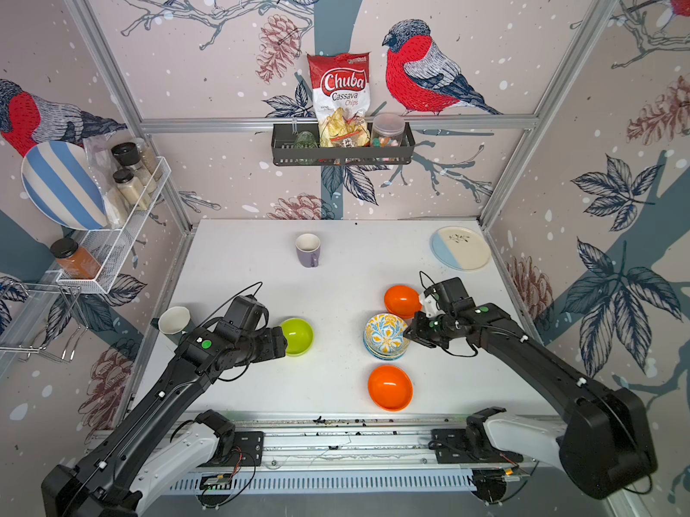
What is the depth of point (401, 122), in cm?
84.7
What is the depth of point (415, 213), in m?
1.269
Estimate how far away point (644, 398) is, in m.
0.668
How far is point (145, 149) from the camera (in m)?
0.861
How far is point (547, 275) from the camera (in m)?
0.946
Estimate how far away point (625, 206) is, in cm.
70.2
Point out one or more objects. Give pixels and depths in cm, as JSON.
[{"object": "yellow flower bowl", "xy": [384, 356], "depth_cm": 81.7}, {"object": "white wire shelf rack", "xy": [106, 244], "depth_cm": 75.7}, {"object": "green item in basket", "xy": [301, 142], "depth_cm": 93.4}, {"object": "orange spice jar", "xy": [72, 261], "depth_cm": 62.2}, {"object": "blue striped plate", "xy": [60, 176], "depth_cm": 68.1}, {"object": "purple mug", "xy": [308, 250], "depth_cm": 102.3}]
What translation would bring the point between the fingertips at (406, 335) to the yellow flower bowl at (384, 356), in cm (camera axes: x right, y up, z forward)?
-6.2, -4.8, -2.2
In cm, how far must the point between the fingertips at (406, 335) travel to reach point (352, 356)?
16.7
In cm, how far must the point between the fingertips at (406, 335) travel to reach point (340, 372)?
20.6
